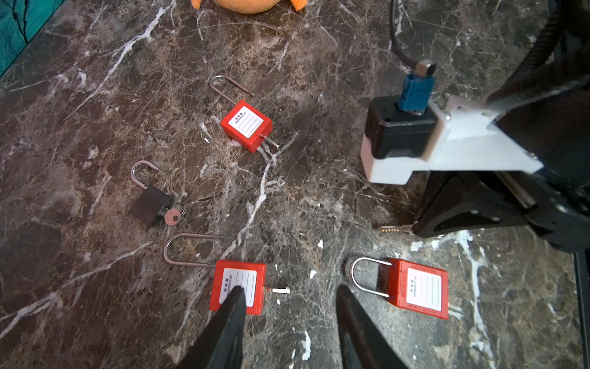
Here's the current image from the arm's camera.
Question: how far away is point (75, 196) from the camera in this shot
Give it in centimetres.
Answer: roughly 22.6 cm

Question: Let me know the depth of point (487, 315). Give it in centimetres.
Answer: roughly 19.8 cm

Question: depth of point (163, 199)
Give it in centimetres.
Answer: roughly 21.7 cm

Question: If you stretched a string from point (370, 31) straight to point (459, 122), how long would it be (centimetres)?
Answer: roughly 24.3 cm

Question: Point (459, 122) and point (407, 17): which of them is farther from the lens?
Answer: point (407, 17)

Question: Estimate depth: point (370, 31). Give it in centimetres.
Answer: roughly 30.0 cm

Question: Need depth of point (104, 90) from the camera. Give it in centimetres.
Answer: roughly 26.6 cm

